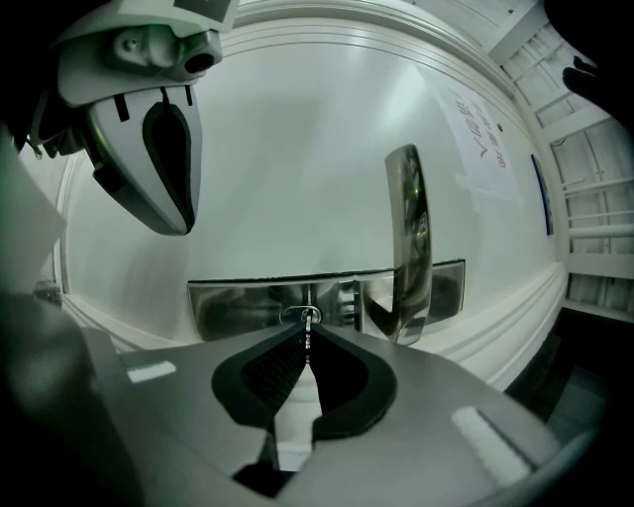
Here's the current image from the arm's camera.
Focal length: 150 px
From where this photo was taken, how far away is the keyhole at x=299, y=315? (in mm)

~126 millimeters.

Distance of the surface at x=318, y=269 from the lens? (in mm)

~140 millimeters.

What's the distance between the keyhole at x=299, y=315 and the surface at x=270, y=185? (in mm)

~127 millimeters.

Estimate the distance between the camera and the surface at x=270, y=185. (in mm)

~139 millimeters.

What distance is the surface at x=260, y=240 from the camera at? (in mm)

~139 millimeters.

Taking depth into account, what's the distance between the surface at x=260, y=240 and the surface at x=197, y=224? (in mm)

~77 millimeters.

